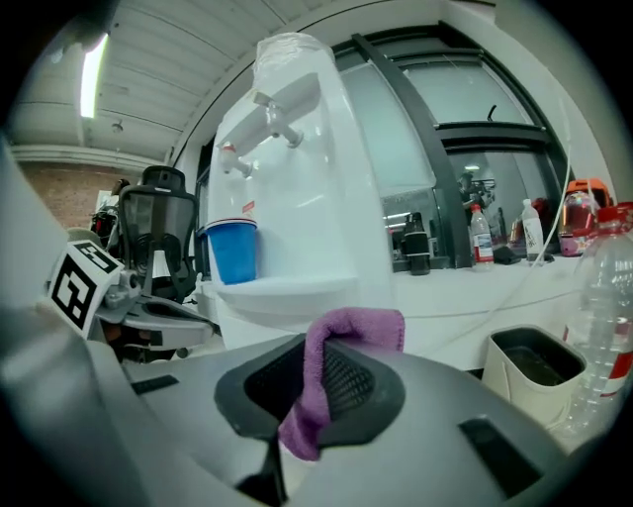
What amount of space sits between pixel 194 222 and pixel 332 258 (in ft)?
3.636

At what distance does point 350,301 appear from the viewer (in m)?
0.136

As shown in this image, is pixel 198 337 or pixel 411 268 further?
pixel 411 268

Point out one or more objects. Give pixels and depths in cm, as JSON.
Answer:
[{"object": "cloth", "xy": [315, 384], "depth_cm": 8.3}, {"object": "dispenser", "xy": [316, 197], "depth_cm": 16.5}]

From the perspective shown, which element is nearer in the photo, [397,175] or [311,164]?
[311,164]

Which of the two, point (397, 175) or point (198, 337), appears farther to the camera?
point (397, 175)

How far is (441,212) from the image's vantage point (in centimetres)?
56.4

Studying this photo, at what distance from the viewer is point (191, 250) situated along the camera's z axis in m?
1.698

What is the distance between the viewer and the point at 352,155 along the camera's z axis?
117 millimetres

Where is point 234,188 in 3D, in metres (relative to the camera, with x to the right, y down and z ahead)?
(-0.158, -0.136, 0.251)

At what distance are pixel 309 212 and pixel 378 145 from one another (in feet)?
2.827

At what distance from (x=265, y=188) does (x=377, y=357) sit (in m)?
0.242

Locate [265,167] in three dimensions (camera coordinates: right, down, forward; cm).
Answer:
(-8.3, -14.7, 21.2)

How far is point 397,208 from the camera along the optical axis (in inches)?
27.65

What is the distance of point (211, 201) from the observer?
246 millimetres

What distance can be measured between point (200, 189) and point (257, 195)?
239.3 cm

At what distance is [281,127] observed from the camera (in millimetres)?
147

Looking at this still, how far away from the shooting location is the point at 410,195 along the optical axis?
0.661m
